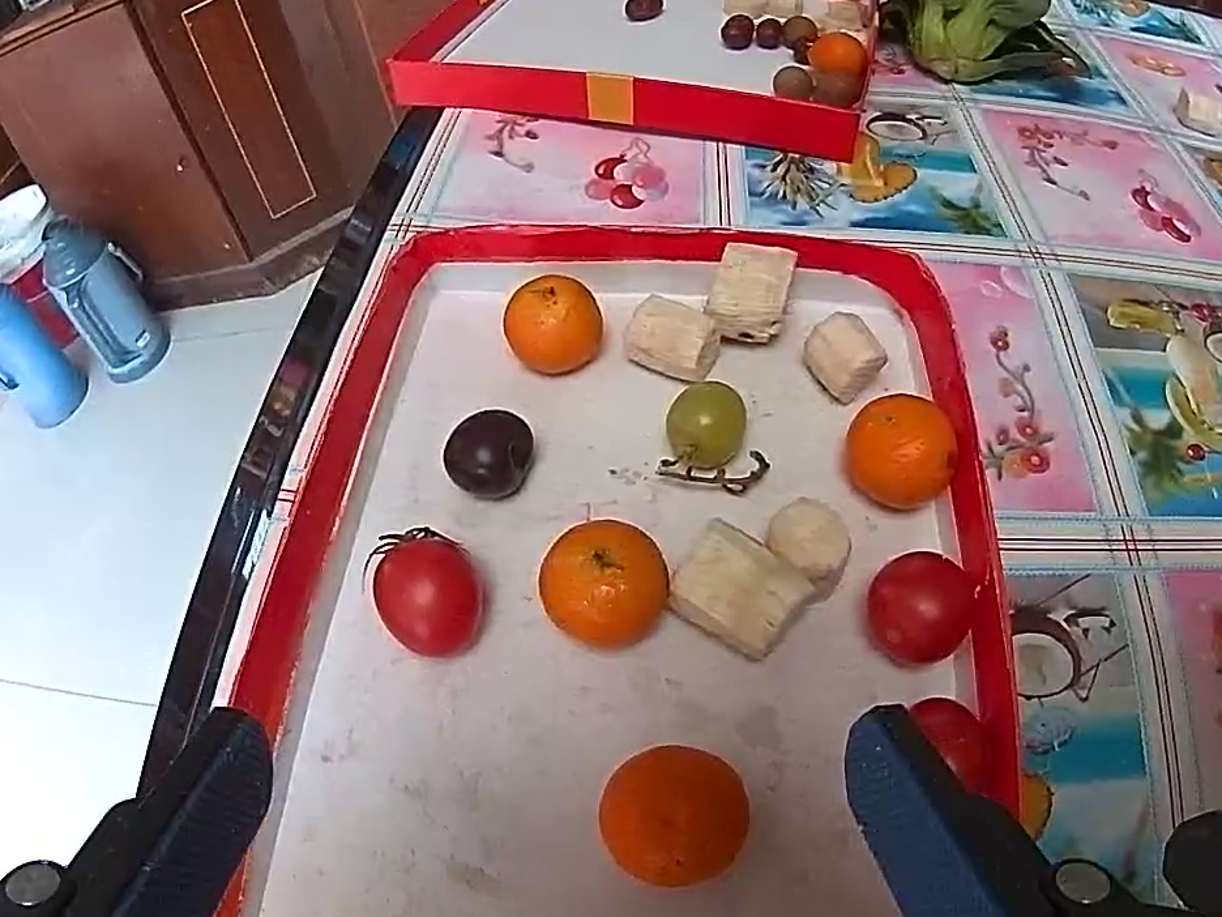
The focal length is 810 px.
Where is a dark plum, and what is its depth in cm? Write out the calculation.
Location: (490, 455)
Edge pixels: (469, 494), (511, 411)
Size in pixels = √((511 - 469)² + (494 - 411)²) = 93 px
True size ≈ 2.9 cm
Distance from the camera = focal length × true size / size in pixels = 810 × 2.9 / 93 = 25.3 cm
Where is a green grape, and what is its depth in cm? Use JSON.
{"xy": [705, 422], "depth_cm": 24.7}
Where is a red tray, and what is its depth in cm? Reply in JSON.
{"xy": [324, 474], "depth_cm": 24.9}
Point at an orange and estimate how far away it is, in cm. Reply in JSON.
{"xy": [673, 817], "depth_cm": 17.6}
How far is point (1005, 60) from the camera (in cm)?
39.0
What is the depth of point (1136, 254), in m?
0.302
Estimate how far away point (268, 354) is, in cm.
147.9
